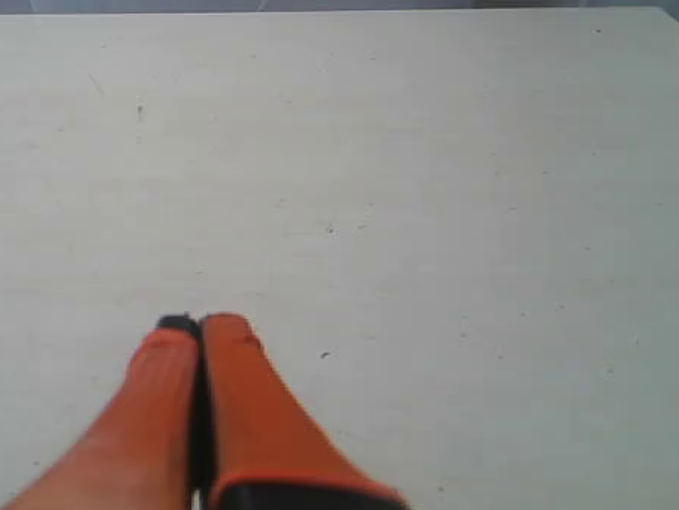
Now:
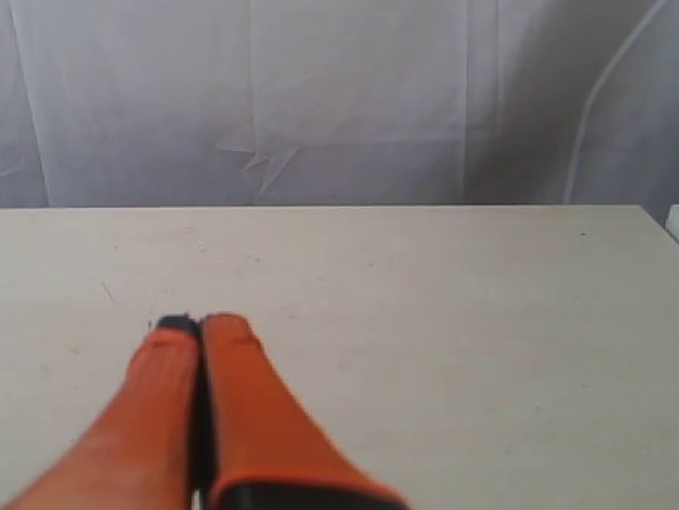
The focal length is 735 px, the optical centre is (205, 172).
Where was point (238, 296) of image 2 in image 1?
[233, 85]
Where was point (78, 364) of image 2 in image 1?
[64, 141]
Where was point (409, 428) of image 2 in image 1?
[408, 190]
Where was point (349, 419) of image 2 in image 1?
[346, 183]
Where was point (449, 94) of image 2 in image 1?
out of view
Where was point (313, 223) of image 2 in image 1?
[313, 24]
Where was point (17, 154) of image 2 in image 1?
out of view
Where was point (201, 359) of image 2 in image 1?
on the gripper
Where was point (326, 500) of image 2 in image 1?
on the gripper
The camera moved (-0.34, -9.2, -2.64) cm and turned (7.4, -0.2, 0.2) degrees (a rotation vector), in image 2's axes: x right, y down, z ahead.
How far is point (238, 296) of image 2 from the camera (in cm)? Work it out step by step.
In image 1: (233, 85)
Lens distortion: small
Without the rotation = (233, 85) rotated by (-7.4, 0.2, -0.2) degrees = (235, 180)
Shift in y = 180 − 296 = -116 px
Pixels from centre = 180 − 172 = 8 px
Depth = (focal length × move down − pixels from centre × move ahead) ÷ shift = (735 × (-9.2) − 8 × (-2.64)) ÷ (-116) = (-6762 − (-21.12)) ÷ (-116) = -6740.88 ÷ (-116) = 58.1 cm
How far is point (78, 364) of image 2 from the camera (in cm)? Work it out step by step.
In image 1: (64, 141)
Lens distortion: small
Without the rotation = (64, 141) rotated by (-7.4, 0.2, -0.2) degrees = (66, 237)
Shift in y = 237 − 364 = -127 px
Pixels from centre = 237 − 172 = 65 px
Depth = (focal length × move down − pixels from centre × move ahead) ÷ shift = (735 × (-9.2) − 65 × (-2.64)) ÷ (-127) = (-6762 − (-171.6)) ÷ (-127) = -6590.4 ÷ (-127) = 51.9 cm
